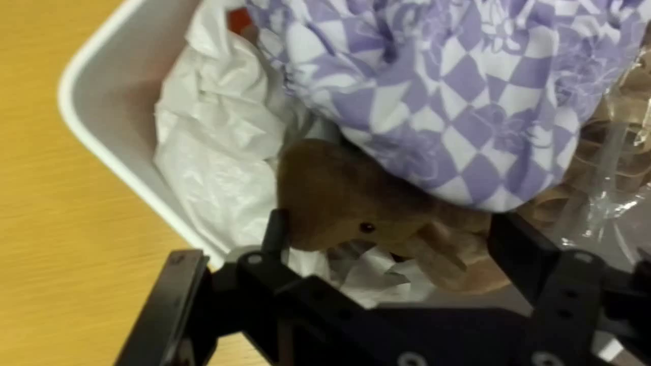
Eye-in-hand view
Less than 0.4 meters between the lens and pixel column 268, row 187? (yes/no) yes
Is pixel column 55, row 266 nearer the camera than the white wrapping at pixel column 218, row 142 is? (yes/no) no
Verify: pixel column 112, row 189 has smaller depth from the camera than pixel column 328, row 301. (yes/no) no
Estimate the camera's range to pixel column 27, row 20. The picture puts pixel column 27, row 20 at a depth of 0.334 meters.
